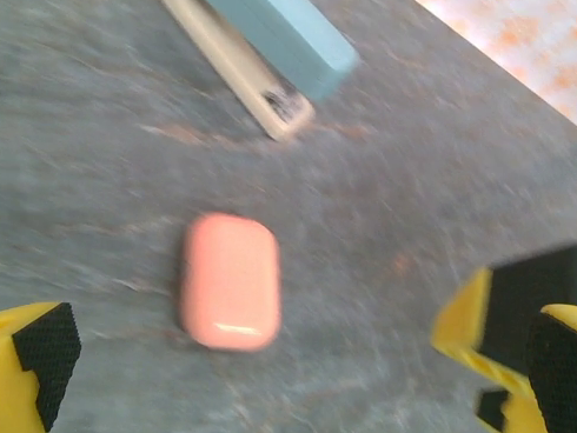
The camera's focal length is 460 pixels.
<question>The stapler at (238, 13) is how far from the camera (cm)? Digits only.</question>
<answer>25.7</answer>
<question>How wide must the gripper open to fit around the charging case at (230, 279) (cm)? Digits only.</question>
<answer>4.7</answer>
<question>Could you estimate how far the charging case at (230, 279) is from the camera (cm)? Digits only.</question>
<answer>20.2</answer>
